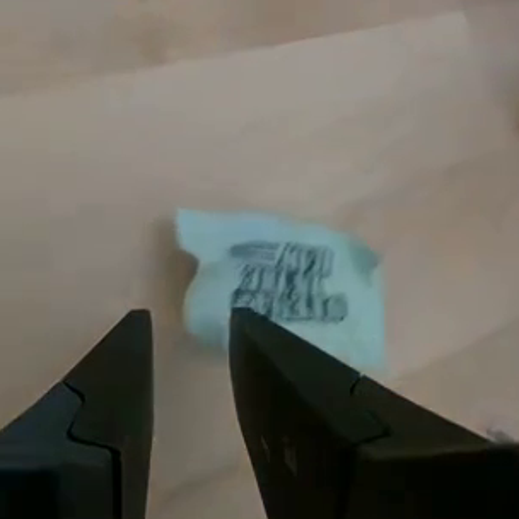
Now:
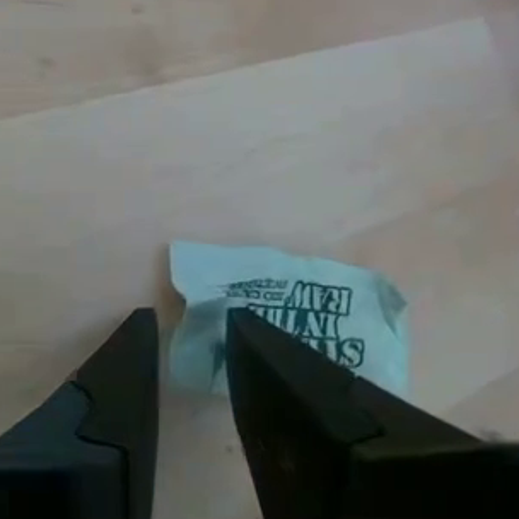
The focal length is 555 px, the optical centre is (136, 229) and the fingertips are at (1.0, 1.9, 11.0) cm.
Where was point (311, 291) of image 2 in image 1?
[299, 253]
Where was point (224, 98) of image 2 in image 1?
[223, 79]
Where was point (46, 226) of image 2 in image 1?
[61, 192]
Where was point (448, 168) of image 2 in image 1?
[429, 148]
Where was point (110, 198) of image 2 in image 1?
[119, 168]
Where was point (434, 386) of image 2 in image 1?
[413, 345]
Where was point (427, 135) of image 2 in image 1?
[410, 118]
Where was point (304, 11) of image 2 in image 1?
[295, 2]
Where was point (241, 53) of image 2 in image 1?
[238, 39]
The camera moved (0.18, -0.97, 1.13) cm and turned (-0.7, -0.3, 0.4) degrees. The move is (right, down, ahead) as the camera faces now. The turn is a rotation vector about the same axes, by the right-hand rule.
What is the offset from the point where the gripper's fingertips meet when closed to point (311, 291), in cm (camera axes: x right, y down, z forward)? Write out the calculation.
Match in image 1: (299, 253)
Lens distortion: small
Corrected for the turn = (299, 253) rotated by (0.7, 0.3, -0.4) degrees = (302, 245)
Parallax in y = 245 − 291 = -46 px
Pixels from centre = 245 − 229 = 16 px
Depth = (focal length × move down − pixels from centre × move ahead) / parallax = (555 × (-0.97) − 16 × 1.13) / (-46) = (-538.35 − 18.08) / (-46) = -556.43 / (-46) = 12.1 cm
Right of the camera = (x − centre x) × depth / focal length = (311 − 136) × 12.1 / 555 = 3.8 cm
Down from the camera = (y − centre y) × depth / focal length = (291 − 229) × 12.1 / 555 = 1.4 cm
Offset = (right, down, depth) − fingertips = (3.8, 1.4, 12.1) − (1.0, 1.9, 11.0) = (2.8, -0.5, 1.1) cm
If I closed now, would that point be between the fingertips? maybe
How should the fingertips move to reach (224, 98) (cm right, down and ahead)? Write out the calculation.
Match in image 1: (223, 79)
Lens distortion: small
Corrected for the turn = (223, 79) rotated by (0.7, 0.3, -0.4) degrees = (225, 71)
Parallax in y = 71 − 98 = -27 px
Pixels from centre = 71 − 229 = -158 px
Depth = (focal length × move down − pixels from centre × move ahead) / parallax = (555 × (-0.97) − (-158) × 1.13) / (-27) = (-538.35 − (-178.54)) / (-27) = -359.81 / (-27) = 13.3 cm
Right of the camera = (x − centre x) × depth / focal length = (224 − 136) × 13.3 / 555 = 2.1 cm
Down from the camera = (y − centre y) × depth / focal length = (98 − 229) × 13.3 / 555 = -3.1 cm
Offset = (right, down, depth) − fingertips = (2.1, -3.1, 13.3) − (1.0, 1.9, 11.0) = (1.1, -5.0, 2.3) cm
If I closed now, would that point be between the fingertips? no
